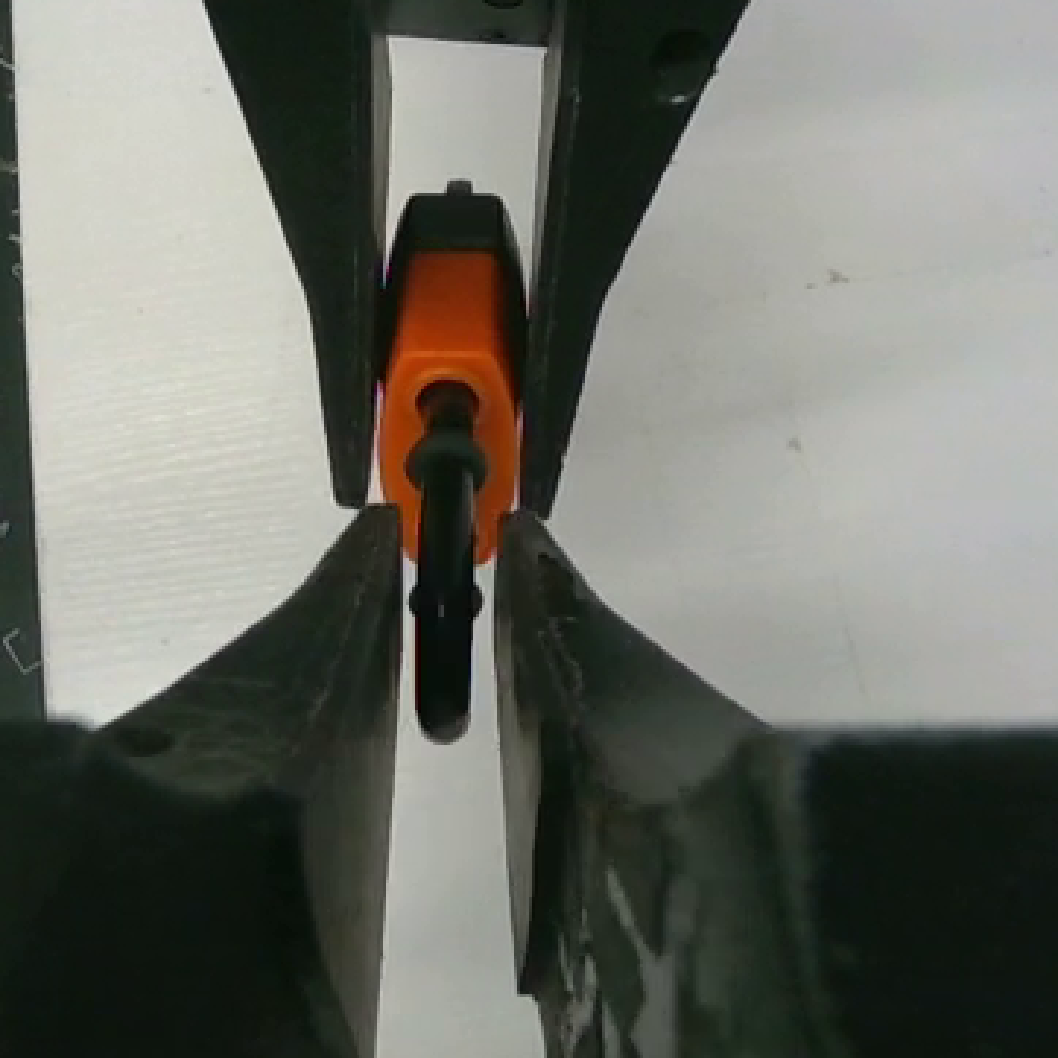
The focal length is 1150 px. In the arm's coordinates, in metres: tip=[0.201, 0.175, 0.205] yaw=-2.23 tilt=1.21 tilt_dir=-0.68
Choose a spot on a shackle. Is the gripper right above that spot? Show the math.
Shackle: at (445, 591)
Going straight down, the gripper lands at: (449, 538)
Gap right in the picture ≈ 0.000 m
Gap up in the picture ≈ -0.009 m
Picture right, in the arm's axes = (cos(yaw), sin(yaw)) = (cos(-2.23), sin(-2.23)) = (-0.612, -0.790)
Picture up, in the arm's axes = (-sin(yaw), cos(yaw)) = (0.790, -0.612)
Move = gap right × picture right + gap up × picture up = 0.000 × (-0.612, -0.790) + (-0.009) × (0.790, -0.612) = (-0.007, 0.006) m
Target = tip + move = (0.201, 0.175) + (-0.007, 0.006) = (0.194, 0.181) m
Length of the move = √((-0.007)² + 0.006²) = 0.009 m
Lined up (within 0.02 m)? 0.009 < 0.02, so yes
